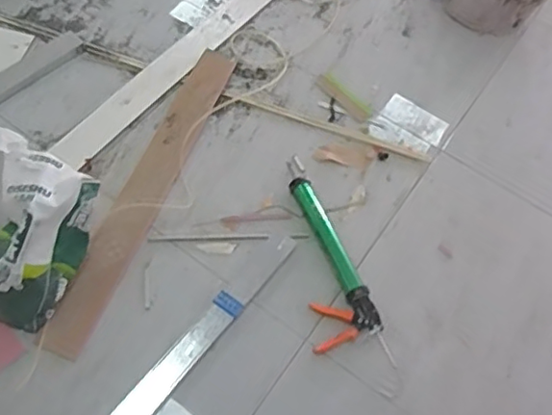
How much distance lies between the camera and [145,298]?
4.863ft

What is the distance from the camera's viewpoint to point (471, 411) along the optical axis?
57.94 inches

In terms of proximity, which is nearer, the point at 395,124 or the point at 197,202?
the point at 197,202

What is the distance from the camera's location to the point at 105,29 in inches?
74.22

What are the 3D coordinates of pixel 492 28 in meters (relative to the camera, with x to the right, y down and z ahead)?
(0.687, -0.577, 2.033)

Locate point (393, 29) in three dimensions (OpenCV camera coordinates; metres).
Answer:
(0.382, -0.592, 2.060)

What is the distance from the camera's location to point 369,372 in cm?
148.0

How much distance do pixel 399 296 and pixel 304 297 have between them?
0.811 ft

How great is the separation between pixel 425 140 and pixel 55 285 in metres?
1.14

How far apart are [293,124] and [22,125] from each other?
2.609 ft

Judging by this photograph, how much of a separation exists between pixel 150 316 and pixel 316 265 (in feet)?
1.49

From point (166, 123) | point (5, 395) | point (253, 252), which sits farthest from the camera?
point (166, 123)

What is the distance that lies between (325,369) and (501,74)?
1.12 m

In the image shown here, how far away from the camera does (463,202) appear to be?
176.6cm

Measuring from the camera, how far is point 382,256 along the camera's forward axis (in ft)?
5.46

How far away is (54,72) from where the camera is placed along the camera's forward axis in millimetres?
1777

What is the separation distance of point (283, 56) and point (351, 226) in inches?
24.43

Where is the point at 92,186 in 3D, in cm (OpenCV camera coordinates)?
(-44.8, -5.2, 142.7)

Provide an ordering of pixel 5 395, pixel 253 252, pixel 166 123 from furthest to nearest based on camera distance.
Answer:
pixel 166 123, pixel 253 252, pixel 5 395

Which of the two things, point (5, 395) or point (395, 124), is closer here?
point (5, 395)

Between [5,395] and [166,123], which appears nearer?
[5,395]

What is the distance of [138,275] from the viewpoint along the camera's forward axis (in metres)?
1.51

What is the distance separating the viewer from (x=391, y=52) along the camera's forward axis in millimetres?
2019
